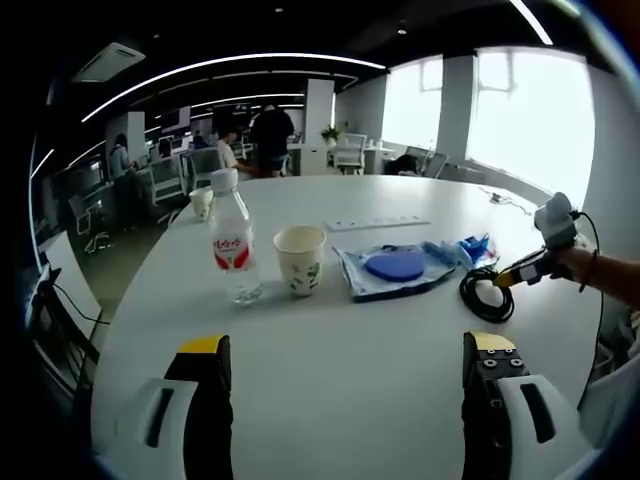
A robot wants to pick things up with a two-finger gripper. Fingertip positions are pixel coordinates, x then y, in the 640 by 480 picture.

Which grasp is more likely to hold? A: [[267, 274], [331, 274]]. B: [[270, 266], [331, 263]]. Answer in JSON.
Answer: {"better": "B", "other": "slips"}

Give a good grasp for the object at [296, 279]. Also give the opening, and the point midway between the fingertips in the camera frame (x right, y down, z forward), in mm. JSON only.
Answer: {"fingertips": [[272, 254], [329, 254]], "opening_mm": 81, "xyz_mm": [-55, 11, 290]}

